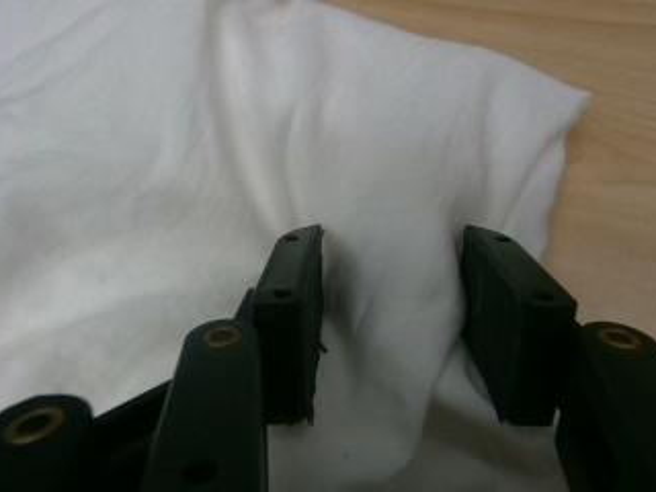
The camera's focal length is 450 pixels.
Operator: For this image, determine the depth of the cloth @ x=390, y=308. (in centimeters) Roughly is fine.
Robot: Approx. 9 centimeters
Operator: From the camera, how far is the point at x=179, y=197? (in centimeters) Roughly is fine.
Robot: Approx. 12 centimeters
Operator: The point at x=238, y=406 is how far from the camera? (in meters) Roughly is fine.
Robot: Approx. 0.06 meters
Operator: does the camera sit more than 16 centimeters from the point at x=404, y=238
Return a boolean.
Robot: False
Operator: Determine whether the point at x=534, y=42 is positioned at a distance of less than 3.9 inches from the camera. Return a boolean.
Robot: False
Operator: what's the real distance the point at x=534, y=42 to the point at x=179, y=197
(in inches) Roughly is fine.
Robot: Approx. 5 inches
